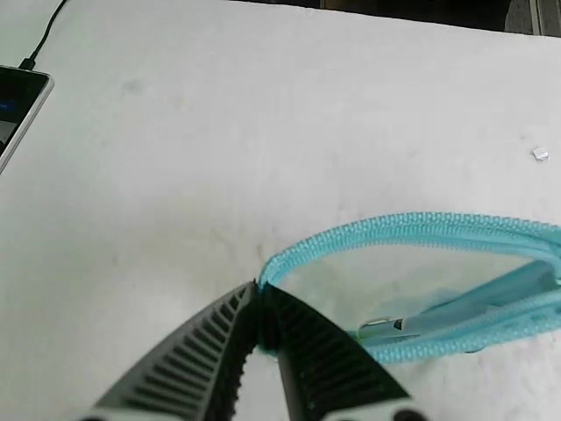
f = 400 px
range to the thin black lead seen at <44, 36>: 32.2 cm.
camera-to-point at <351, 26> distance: 32.6 cm.
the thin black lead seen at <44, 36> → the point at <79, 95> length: 5.9 cm.
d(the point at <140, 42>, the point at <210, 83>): 6.7 cm.
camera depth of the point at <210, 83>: 31.8 cm.
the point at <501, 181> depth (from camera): 30.9 cm.
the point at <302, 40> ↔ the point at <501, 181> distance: 19.1 cm.
